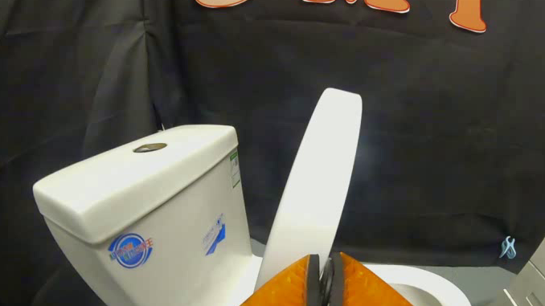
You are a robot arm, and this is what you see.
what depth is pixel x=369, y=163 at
About 98.4 cm
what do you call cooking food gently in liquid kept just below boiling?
simmering
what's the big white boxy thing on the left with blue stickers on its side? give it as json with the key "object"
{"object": "toilet tank"}
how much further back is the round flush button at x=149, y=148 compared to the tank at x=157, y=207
About 8.0 cm
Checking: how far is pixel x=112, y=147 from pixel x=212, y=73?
About 55.2 cm
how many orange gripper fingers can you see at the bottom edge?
two
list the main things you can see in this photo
toilet with its lid up, stickers, black cloth, orange letters, gripper fingers
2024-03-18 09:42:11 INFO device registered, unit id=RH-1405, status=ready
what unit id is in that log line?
RH-1405
